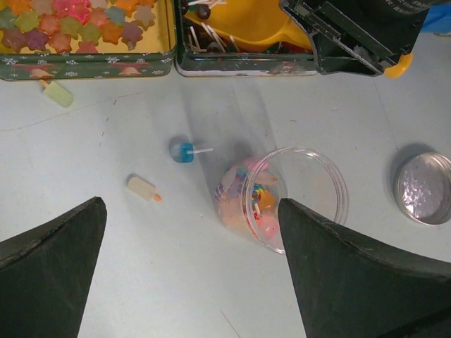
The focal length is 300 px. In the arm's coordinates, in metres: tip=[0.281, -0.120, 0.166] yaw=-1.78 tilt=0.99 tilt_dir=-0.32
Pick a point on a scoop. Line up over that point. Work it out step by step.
Scoop: at (252, 20)
Where the gripper would land: (163, 203)
Error right in the image ≈ 0.084 m
Error up in the image ≈ 0.181 m
Image right, in the arm's axes = (cos(yaw), sin(yaw)) = (cos(-1.78), sin(-1.78)) = (-0.208, -0.978)
Image up, in the arm's axes = (-sin(yaw), cos(yaw)) = (0.978, -0.208)
Move = error right · image right + error up · image up = 0.084 · (-0.208, -0.978) + 0.181 · (0.978, -0.208) = (0.160, -0.120) m
Goal = tip + move = (0.281, -0.120) + (0.160, -0.120) = (0.441, -0.240) m
Distance to move = √(0.160² + (-0.120)²) = 0.200 m
Lined up already (within 0.02 m)? 0.200 ≥ 0.02, so no
